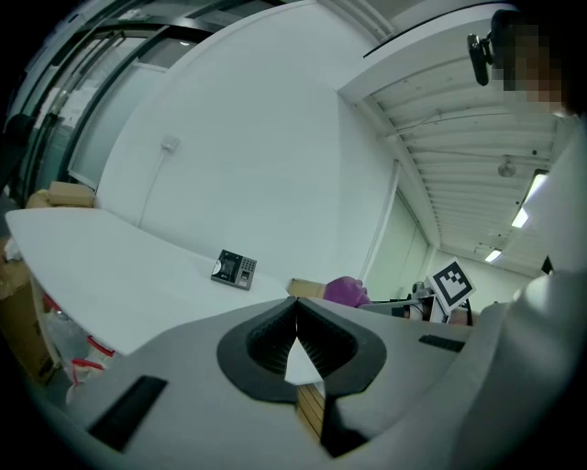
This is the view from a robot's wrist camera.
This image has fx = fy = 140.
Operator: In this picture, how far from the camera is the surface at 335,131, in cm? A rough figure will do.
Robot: 102 cm
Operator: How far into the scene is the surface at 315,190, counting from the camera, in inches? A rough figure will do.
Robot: 40 in
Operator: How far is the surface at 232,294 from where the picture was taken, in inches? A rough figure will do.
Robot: 17 in
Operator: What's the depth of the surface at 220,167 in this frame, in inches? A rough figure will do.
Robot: 27 in
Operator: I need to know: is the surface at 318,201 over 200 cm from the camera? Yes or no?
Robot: No
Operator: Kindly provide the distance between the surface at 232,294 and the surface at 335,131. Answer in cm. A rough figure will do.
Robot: 137 cm
